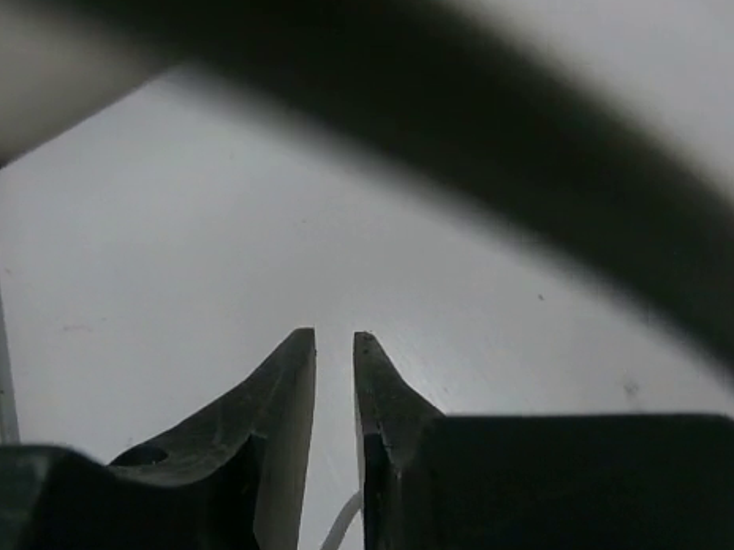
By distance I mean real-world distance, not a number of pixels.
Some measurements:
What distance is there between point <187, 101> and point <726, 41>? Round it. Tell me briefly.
Close to 49 centimeters.

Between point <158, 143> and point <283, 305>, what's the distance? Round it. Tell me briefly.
Straight line: 25 centimeters.

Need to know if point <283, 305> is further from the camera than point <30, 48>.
No

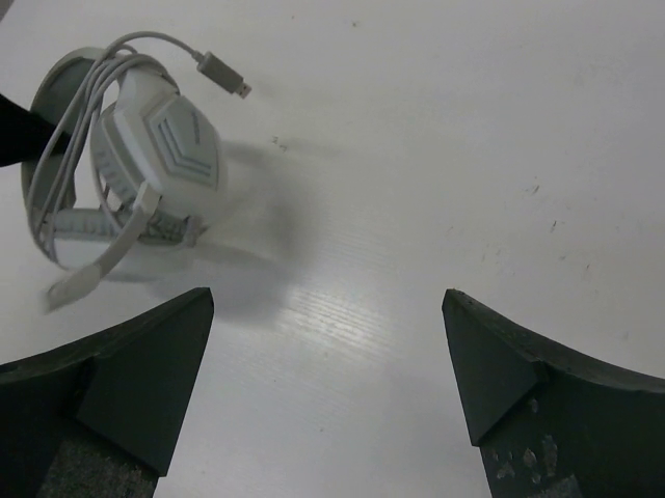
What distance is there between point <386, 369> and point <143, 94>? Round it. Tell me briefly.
Close to 28 centimeters.

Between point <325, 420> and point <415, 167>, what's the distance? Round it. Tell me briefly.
Straight line: 25 centimeters.

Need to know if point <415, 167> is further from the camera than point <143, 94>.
Yes

